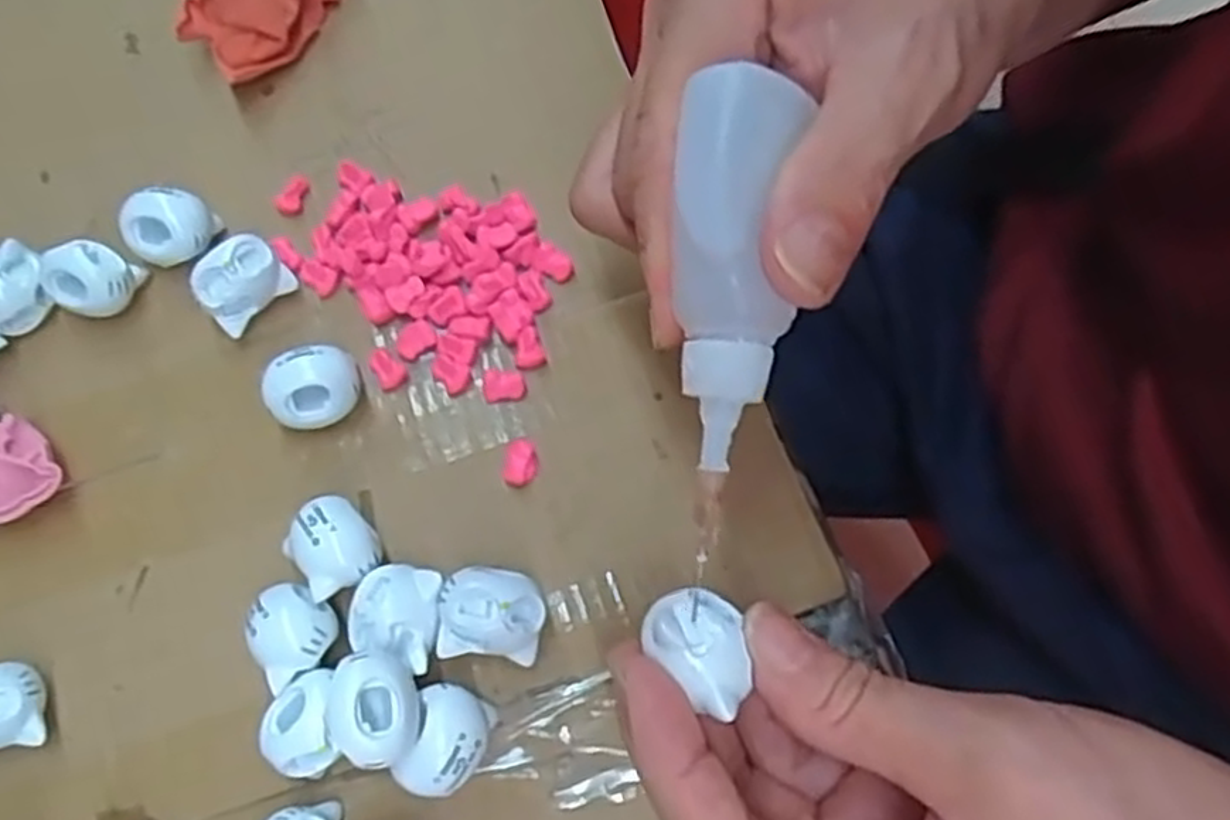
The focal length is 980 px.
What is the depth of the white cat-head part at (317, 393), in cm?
26.8
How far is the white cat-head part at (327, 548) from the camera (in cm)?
25.2
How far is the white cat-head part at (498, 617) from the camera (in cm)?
24.4
